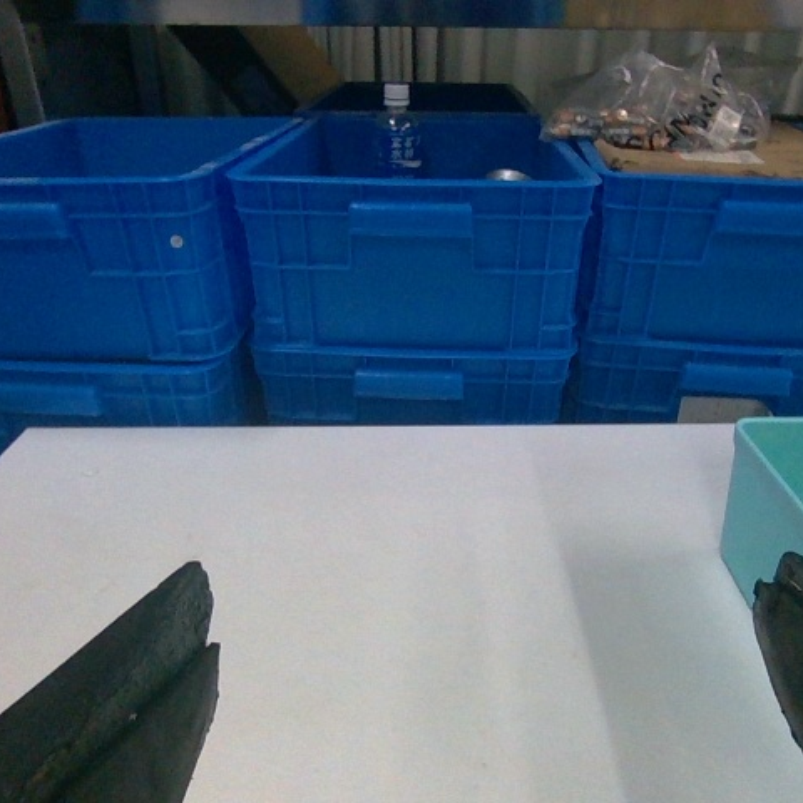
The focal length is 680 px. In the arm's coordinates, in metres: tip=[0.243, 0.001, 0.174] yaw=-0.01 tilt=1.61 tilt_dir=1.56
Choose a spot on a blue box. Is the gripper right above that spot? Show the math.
Blue box: pixel (756, 504)
Spot straight below the gripper: below the picture
Offset right in the picture ≈ 0.186 m
Offset up in the picture ≈ 0.251 m
Picture right, in the arm's axes = (cos(yaw), sin(yaw)) = (cos(-0.01), sin(-0.01)) = (1.000, -0.010)
Picture up, in the arm's axes = (-sin(yaw), cos(yaw)) = (0.010, 1.000)
Move = offset right × picture right + offset up × picture up = 0.186 × (1.000, -0.010) + 0.251 × (0.010, 1.000) = (0.189, 0.249) m
Goal = tip + move = (0.243, 0.001) + (0.189, 0.249) = (0.432, 0.250) m
Length of the move = √(0.189² + 0.249²) = 0.313 m
Lined up (within 0.02 m)? 0.313 ≥ 0.02, so no
